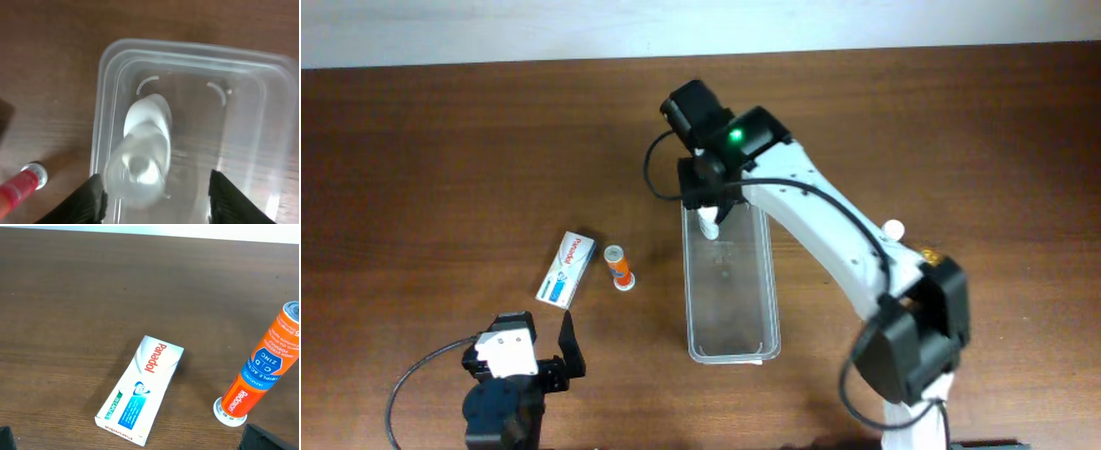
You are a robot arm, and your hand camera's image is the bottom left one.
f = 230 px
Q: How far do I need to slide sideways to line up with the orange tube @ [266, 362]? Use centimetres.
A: right: 10.2
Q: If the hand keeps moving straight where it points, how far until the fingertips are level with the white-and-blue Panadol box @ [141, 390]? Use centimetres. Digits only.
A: 12.2
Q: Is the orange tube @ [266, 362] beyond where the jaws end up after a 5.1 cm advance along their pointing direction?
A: yes
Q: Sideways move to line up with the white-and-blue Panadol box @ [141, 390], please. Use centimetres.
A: right: 1.2
